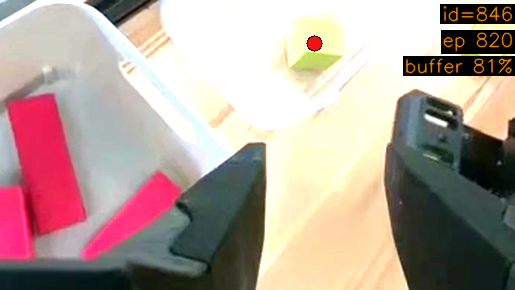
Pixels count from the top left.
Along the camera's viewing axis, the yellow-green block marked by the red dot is 333 mm out.
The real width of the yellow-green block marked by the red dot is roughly 43 mm.
